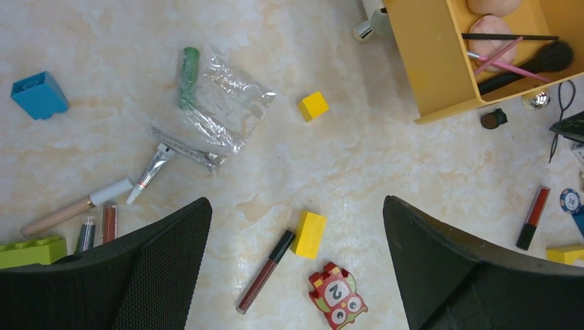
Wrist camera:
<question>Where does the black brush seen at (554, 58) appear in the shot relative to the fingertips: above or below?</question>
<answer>above</answer>
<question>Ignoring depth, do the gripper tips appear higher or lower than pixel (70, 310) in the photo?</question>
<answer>higher</answer>
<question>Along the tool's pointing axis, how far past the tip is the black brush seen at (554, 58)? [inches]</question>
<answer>9 inches</answer>
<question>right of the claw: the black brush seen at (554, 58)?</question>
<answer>yes</answer>
